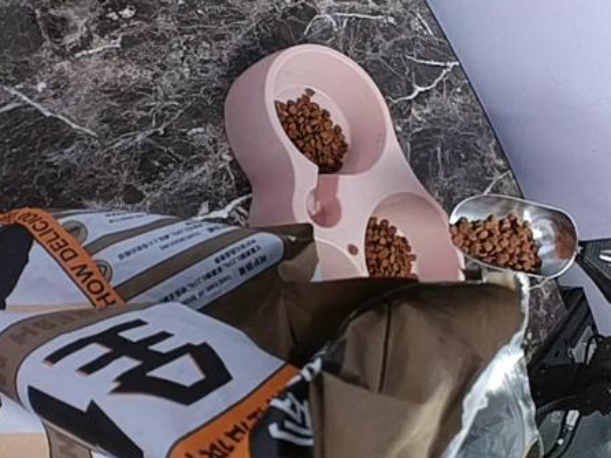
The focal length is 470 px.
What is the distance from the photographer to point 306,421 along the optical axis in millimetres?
76

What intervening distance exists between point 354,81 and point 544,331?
1.421ft

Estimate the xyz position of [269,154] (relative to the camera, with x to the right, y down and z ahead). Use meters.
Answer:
(-0.030, -0.060, 0.378)

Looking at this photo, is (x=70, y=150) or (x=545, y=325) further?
(x=545, y=325)

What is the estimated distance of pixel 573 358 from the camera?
61.2 centimetres

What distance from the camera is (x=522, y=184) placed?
27.66 inches

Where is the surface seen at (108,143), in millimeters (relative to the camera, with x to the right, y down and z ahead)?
(-154, -66, 342)

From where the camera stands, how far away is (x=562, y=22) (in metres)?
0.556

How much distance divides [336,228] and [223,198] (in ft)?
0.314

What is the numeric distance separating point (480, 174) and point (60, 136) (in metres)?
0.495

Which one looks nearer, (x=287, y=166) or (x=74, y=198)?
(x=74, y=198)

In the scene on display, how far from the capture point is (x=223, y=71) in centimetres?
41.4

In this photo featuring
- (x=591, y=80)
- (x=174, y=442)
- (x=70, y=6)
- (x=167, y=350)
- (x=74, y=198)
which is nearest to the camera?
(x=174, y=442)

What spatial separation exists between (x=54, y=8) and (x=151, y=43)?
0.312ft

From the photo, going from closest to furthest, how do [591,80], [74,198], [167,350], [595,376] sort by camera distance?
1. [167,350]
2. [74,198]
3. [595,376]
4. [591,80]

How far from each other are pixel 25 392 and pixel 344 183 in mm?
322

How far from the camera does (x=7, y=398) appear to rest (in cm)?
9.9

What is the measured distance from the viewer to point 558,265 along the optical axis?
0.349 meters

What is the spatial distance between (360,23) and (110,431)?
0.545 meters

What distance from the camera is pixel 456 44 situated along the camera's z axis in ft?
2.295

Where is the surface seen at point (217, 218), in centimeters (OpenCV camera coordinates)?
(-7.2, -0.8, 37.9)

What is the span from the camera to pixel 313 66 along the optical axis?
0.428 metres

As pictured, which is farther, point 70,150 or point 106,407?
point 70,150
